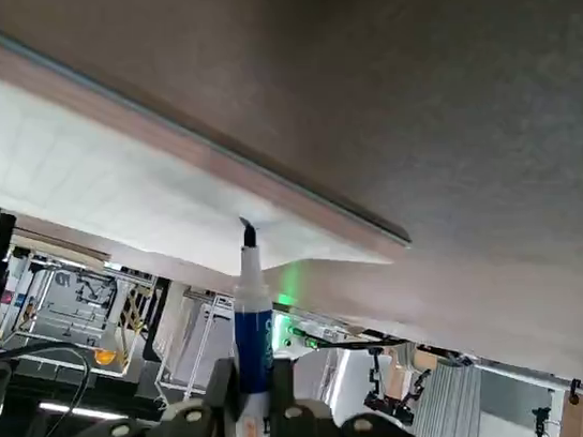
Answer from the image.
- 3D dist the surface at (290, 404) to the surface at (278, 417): 0.7 cm.
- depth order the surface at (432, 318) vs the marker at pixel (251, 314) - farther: The surface at (432, 318).
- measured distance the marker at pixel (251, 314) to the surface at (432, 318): 23.7 cm.
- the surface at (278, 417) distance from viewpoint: 10.5 cm.
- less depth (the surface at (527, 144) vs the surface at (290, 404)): The surface at (527, 144).
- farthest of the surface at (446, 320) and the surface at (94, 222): The surface at (446, 320).
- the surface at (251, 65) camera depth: 6.6 cm.
